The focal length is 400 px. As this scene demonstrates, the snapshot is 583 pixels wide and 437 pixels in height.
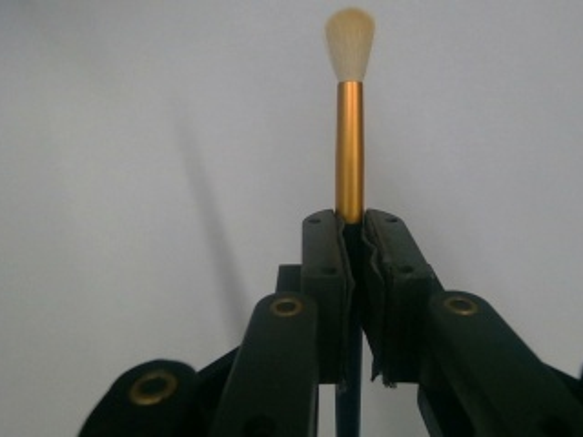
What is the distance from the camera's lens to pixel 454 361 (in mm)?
56

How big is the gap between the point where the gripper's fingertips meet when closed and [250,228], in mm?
81

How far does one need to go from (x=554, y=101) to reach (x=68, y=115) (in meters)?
0.26

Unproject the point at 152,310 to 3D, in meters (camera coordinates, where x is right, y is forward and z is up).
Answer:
(-0.058, 0.171, -0.039)

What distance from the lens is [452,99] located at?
0.22 metres

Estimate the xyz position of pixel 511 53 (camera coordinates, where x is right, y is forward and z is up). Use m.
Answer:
(0.134, 0.232, 0.101)

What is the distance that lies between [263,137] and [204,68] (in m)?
0.05

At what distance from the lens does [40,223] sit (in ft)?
0.58

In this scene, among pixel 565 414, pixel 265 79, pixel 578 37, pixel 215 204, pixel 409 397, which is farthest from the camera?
pixel 578 37

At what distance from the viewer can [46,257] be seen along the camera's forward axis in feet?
0.57

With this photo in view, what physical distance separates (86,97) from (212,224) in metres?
0.09

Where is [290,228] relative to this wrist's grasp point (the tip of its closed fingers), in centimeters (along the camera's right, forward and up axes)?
(-1.6, 7.5, 0.2)

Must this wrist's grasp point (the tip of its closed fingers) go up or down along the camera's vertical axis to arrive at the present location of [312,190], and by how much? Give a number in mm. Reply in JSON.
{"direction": "up", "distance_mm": 20}

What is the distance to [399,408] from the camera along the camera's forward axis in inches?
6.49

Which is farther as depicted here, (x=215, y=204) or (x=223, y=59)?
(x=223, y=59)

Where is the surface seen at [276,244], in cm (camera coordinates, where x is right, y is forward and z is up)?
(-0.7, 18.3, -1.2)

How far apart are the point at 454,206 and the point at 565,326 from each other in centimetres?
7.7

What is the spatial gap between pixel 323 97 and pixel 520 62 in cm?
12.6

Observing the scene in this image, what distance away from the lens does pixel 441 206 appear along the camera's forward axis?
0.642 ft

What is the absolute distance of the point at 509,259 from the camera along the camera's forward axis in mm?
190

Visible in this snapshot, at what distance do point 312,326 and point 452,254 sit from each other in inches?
5.75

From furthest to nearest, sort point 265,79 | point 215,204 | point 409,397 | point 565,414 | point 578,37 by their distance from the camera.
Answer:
point 578,37, point 265,79, point 215,204, point 409,397, point 565,414

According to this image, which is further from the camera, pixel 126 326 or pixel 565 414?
pixel 126 326

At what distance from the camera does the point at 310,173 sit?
196mm

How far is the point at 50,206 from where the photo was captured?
181 mm

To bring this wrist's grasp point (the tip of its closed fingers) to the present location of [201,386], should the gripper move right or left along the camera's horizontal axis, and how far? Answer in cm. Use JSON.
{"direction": "left", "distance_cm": 2.9}

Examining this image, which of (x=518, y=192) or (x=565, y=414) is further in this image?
(x=518, y=192)
